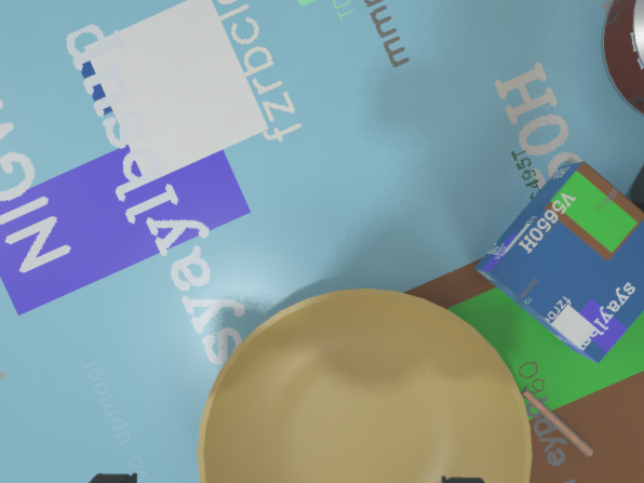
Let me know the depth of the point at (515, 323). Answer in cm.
The point at (515, 323) sits about 27.9cm away.
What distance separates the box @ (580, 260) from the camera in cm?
Approximately 25.0cm.
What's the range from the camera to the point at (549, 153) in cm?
It's 27.6cm away.
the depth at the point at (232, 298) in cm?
27.9cm from the camera.
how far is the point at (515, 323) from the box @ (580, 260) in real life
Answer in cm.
Close to 4.8cm.
